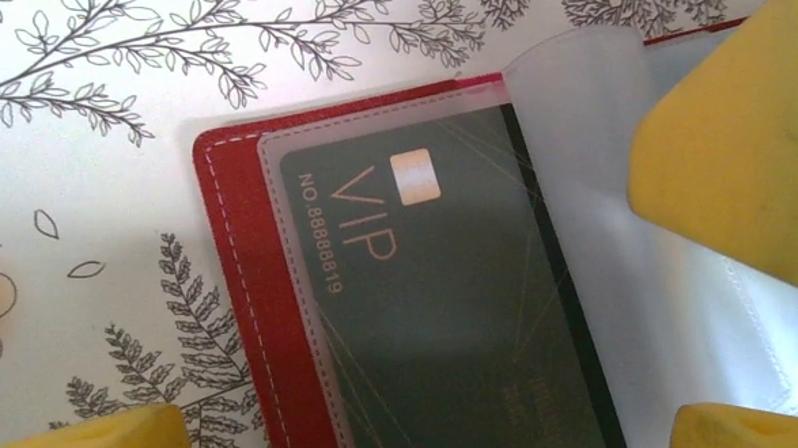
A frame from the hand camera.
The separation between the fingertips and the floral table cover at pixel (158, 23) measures 4.1 inches.
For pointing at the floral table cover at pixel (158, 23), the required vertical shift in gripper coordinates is up.
